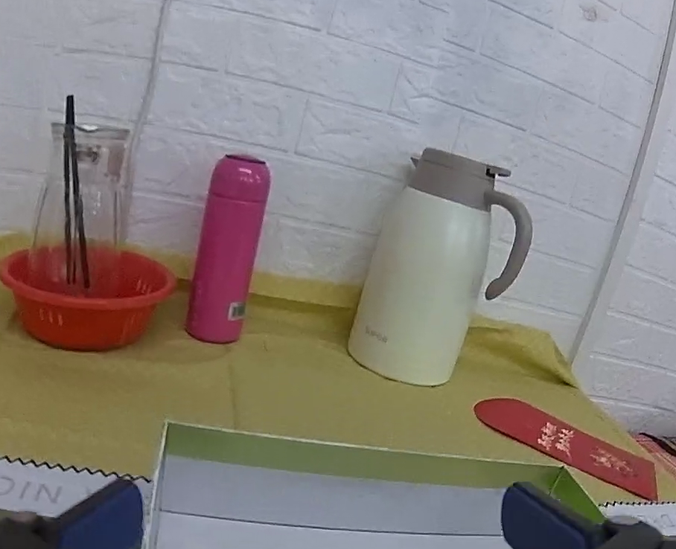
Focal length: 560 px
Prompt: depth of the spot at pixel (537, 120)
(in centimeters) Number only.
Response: 69

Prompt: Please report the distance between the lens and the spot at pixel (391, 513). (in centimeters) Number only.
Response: 34

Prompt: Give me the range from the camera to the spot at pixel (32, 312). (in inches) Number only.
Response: 18

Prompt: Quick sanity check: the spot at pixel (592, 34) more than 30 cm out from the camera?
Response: Yes.

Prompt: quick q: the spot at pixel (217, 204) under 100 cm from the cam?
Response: Yes.

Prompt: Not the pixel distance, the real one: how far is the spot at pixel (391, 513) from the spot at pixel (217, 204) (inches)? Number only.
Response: 14

